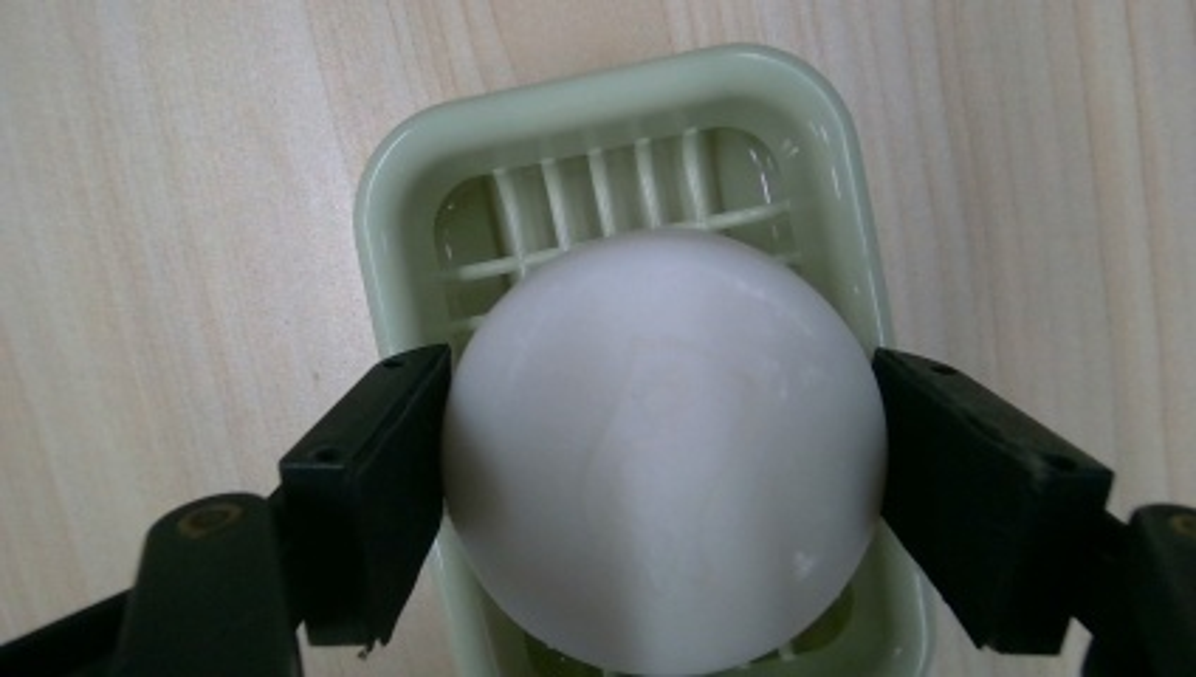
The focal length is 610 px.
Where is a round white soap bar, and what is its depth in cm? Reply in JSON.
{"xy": [667, 418], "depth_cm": 7.2}
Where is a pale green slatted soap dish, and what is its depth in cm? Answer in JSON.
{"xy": [492, 204], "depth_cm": 12.1}
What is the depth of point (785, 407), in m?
0.073
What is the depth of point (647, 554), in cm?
7.3
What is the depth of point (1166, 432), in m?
0.135
